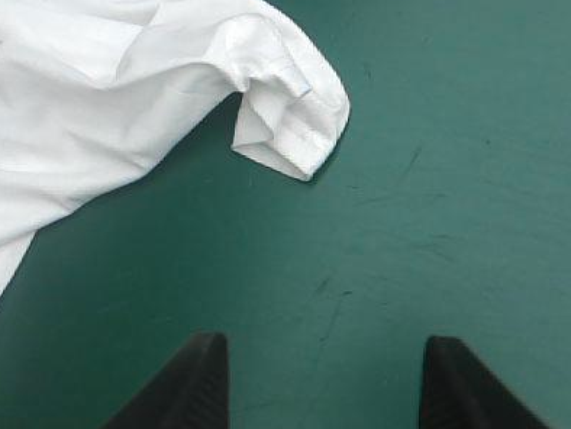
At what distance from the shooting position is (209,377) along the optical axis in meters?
0.104

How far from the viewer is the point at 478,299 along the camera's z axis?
0.351 meters

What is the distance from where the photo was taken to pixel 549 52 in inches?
14.65

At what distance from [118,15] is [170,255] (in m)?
0.140

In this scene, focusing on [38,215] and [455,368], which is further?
[38,215]

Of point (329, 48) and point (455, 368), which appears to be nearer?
point (455, 368)

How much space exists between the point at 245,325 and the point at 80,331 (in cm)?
8.7

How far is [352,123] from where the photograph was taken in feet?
1.252

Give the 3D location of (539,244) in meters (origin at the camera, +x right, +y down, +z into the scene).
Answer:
(0.126, 0.015, 0.352)

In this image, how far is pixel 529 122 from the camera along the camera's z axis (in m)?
0.366

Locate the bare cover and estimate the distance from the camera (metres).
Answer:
[71, 73], 0.399 metres

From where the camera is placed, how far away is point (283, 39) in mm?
385

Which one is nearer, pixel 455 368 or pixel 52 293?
pixel 455 368

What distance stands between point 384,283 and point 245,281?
72 millimetres

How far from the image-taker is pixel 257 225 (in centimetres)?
37.7

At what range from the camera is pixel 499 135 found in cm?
36.8

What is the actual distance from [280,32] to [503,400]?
314 millimetres

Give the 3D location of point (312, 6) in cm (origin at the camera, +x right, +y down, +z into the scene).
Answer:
(1.5, -11.7, 40.0)
